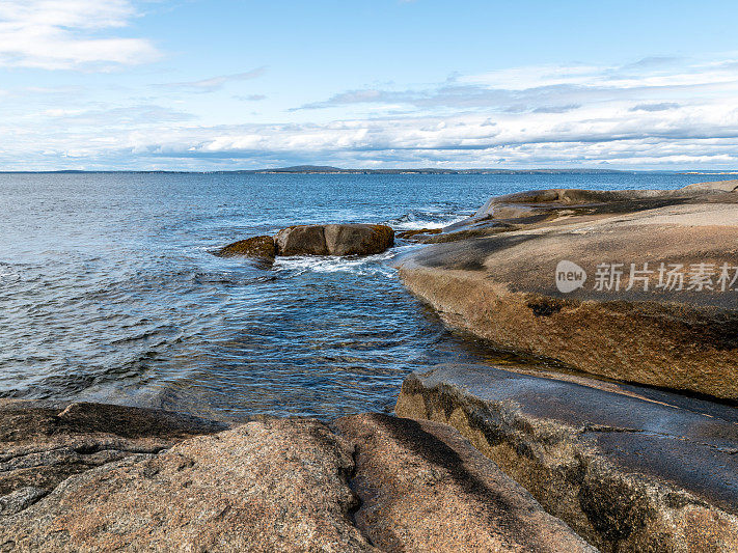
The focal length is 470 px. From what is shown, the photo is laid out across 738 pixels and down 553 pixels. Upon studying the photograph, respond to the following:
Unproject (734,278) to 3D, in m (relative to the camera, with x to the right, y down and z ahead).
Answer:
(6.10, 0.04, 7.83)

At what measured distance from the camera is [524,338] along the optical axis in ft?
32.7

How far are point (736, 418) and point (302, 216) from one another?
135 ft

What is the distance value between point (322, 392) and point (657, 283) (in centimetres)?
645

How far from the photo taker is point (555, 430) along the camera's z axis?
16.1ft

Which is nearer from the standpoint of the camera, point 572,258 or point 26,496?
point 26,496

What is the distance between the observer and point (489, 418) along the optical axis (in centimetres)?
549

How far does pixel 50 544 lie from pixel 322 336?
8.79 meters

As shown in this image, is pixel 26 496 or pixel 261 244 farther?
pixel 261 244

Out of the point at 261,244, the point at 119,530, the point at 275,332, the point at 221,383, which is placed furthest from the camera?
the point at 261,244

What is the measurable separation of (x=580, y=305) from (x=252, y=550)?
770 centimetres

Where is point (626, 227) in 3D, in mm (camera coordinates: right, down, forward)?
(6460, -1223, 11784)

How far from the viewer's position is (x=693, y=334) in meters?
7.46

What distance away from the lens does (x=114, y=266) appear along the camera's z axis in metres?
20.7

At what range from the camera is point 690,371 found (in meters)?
7.50

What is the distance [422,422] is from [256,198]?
7737 cm

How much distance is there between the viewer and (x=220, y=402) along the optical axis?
8.48 meters

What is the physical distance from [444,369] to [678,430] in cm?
301

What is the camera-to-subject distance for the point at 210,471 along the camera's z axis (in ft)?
13.3

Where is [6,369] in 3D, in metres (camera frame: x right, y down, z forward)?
(-7.64, 1.97, 9.94)

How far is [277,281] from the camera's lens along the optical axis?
18.0 metres

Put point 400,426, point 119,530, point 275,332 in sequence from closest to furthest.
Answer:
point 119,530 → point 400,426 → point 275,332

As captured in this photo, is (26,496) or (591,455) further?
(591,455)
